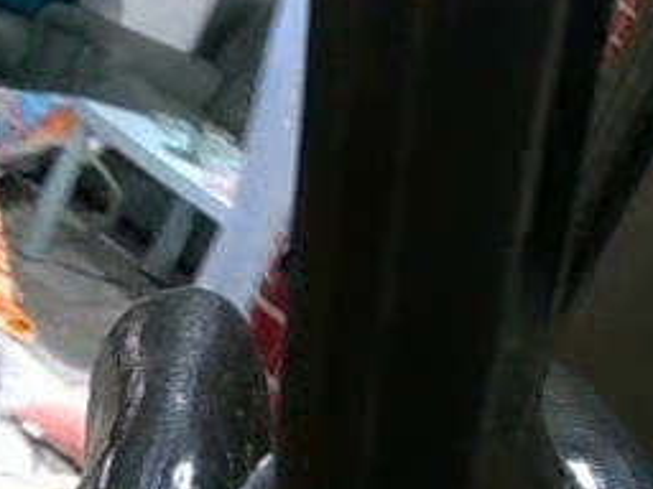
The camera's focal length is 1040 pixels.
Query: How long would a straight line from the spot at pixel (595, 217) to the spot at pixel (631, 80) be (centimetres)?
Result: 10.4 cm
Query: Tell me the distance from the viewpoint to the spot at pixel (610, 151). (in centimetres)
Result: 76.0 cm
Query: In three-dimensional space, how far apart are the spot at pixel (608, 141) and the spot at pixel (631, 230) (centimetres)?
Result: 7.1 cm
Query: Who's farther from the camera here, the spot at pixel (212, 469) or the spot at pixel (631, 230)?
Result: the spot at pixel (631, 230)
